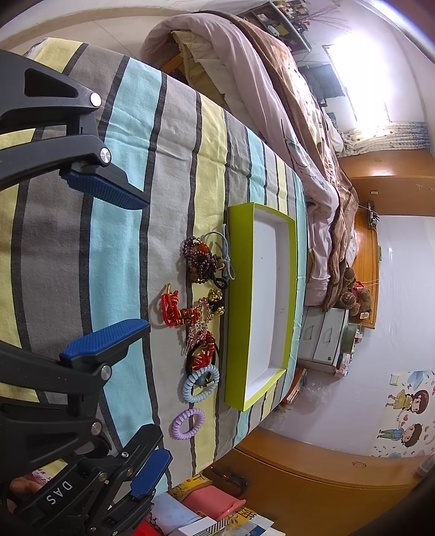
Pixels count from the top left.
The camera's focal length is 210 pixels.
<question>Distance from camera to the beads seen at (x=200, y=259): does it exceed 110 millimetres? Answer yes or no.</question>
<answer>Yes.</answer>
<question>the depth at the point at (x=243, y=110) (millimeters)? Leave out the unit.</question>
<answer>508</answer>
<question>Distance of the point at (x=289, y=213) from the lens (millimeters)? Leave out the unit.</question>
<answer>386</answer>
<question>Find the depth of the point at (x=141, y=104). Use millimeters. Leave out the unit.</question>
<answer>141</answer>
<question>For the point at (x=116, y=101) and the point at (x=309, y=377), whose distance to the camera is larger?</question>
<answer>point at (x=309, y=377)</answer>
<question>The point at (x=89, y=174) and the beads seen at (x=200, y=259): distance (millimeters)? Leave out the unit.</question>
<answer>138</answer>
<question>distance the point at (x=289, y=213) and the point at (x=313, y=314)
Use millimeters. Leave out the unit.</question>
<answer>1134</answer>
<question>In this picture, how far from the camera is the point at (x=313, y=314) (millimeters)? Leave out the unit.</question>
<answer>1241</answer>
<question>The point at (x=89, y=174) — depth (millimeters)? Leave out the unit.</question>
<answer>65</answer>
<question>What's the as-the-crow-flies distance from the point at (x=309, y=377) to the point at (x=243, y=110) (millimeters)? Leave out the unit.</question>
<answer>1745</answer>
